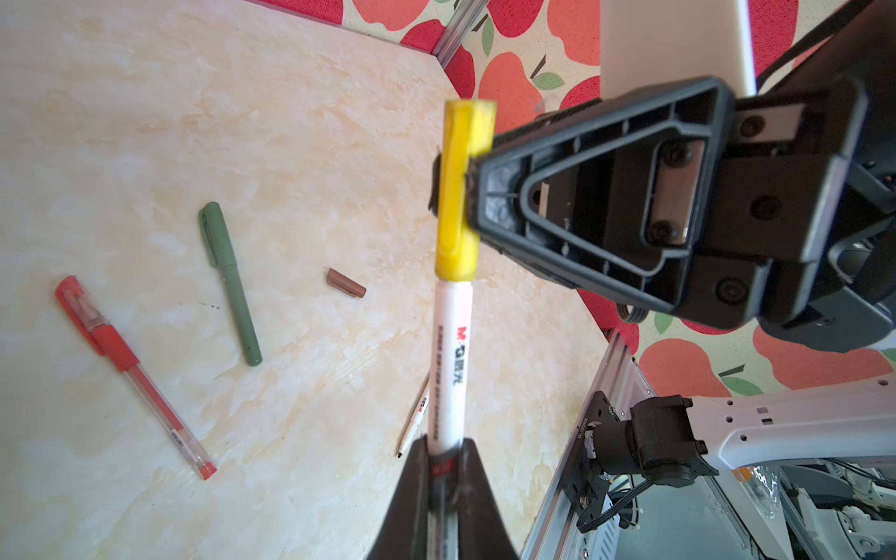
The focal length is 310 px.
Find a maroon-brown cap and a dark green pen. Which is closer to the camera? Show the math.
Maroon-brown cap: pixel (337, 281), depth ≈ 31.8 cm
Dark green pen: pixel (213, 224), depth ≈ 26.5 cm
Depths: 26.5 < 31.8
Closer to the camera: dark green pen
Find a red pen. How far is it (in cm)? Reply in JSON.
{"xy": [73, 296], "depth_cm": 20.0}
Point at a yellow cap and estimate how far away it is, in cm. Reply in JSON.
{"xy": [468, 115], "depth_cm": 6.8}
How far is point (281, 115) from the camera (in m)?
0.371
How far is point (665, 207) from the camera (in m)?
0.094
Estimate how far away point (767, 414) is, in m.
0.348
